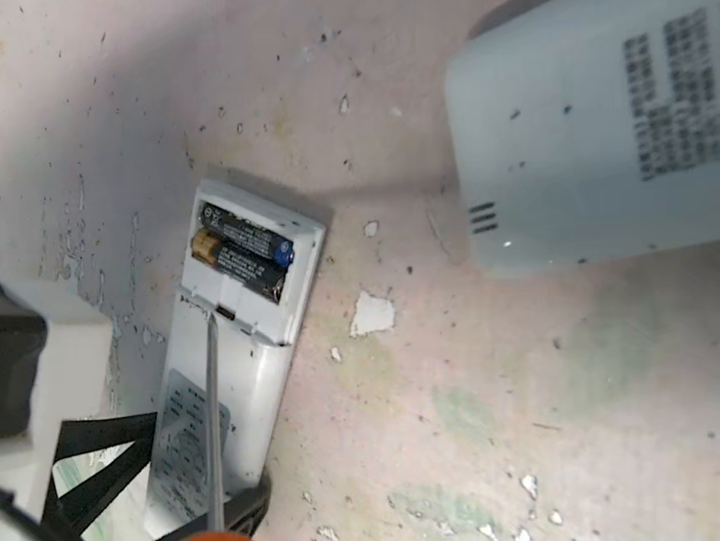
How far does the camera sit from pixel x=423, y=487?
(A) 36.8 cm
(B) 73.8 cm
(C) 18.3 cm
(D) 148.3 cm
(C)
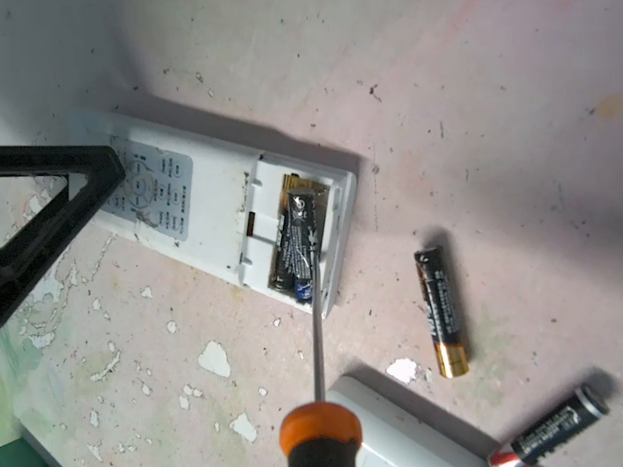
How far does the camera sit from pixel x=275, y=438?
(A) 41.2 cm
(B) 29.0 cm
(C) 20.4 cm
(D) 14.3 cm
(C)
